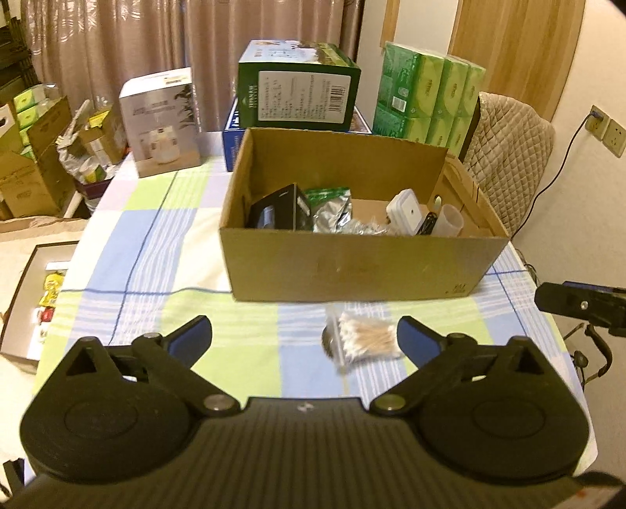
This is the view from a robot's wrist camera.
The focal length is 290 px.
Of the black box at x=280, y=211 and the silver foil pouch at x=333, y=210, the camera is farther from the silver foil pouch.
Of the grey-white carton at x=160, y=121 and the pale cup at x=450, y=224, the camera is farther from the grey-white carton.
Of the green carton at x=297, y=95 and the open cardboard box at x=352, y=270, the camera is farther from the green carton.
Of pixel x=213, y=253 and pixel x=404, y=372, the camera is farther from pixel x=213, y=253.
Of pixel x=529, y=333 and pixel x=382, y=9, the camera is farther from pixel x=382, y=9.
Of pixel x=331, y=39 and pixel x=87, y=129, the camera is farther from pixel x=331, y=39.
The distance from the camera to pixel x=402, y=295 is 36 centimetres.
